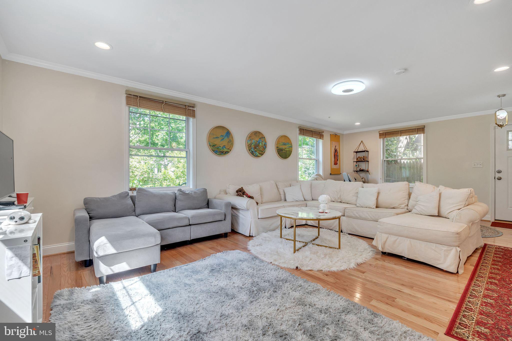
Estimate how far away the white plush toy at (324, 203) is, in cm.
341.4
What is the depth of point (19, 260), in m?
1.066
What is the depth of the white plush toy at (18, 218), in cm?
130.1
